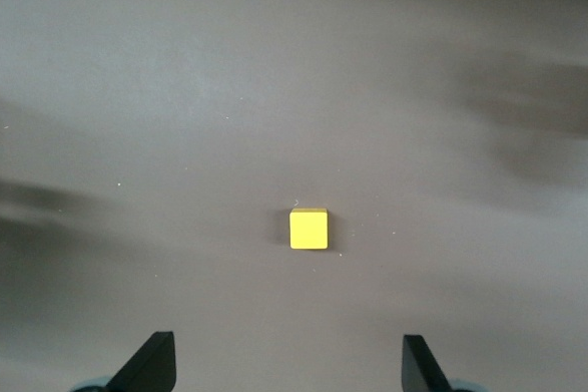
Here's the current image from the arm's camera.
**Question:** find the forward offset of the yellow block from the fingertips along the gripper's axis
Measure in mm.
**Answer:** Approx. 353 mm

